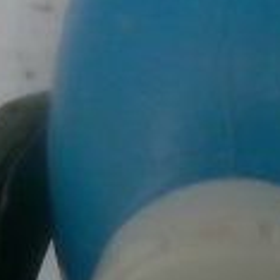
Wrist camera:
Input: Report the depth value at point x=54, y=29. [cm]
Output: 22.5cm
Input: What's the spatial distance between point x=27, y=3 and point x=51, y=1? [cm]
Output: 1.1cm
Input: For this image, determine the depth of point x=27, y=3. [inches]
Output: 8.8in
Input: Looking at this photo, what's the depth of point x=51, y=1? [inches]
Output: 8.7in
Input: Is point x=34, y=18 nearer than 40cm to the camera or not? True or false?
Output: True
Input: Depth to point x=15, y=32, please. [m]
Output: 0.228m
